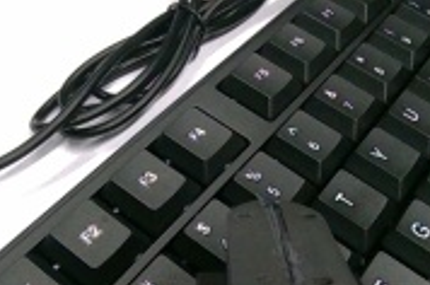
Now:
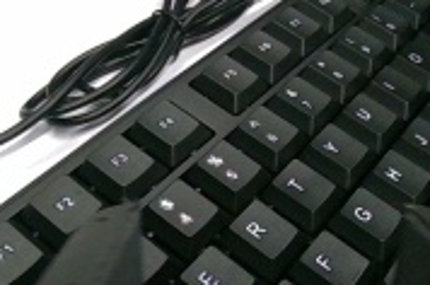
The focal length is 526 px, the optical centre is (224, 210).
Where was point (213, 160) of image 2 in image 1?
[251, 175]
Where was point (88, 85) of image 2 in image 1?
[104, 91]
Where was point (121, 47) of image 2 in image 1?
[138, 45]
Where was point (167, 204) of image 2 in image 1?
[203, 227]
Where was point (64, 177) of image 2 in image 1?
[86, 201]
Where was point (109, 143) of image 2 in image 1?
[135, 159]
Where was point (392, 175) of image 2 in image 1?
out of view
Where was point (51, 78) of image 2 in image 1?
[63, 83]
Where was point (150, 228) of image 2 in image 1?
[185, 255]
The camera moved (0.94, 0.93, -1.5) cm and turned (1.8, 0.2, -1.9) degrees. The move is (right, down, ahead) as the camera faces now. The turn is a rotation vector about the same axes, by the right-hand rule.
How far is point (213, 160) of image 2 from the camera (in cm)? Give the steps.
In image 1: (251, 175)
Lens distortion: small
Without the rotation = (251, 175) rotated by (-1.8, -0.2, 1.9) degrees = (250, 192)
Disparity in x = 250 - 213 = 37 px
Pixels from centre = 250 - 224 = 26 px
Depth = (focal length · move right - pixels from centre · move ahead) / disparity = (526 · 0.94 - 26 · (-1.5)) / 37 = (494.44 - (-39)) / 37 = 533.44 / 37 = 14.4 cm
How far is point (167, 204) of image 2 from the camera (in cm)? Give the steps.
In image 1: (203, 227)
Lens distortion: small
Without the rotation = (203, 227) rotated by (-1.8, -0.2, 1.9) degrees = (200, 243)
Disparity in y = 243 - 204 = 39 px
Pixels from centre = 243 - 210 = 33 px
Depth = (focal length · move down - pixels from centre · move ahead) / disparity = (526 · 0.93 - 33 · (-1.5)) / 39 = (489.18 - (-49.5)) / 39 = 538.68 / 39 = 13.8 cm
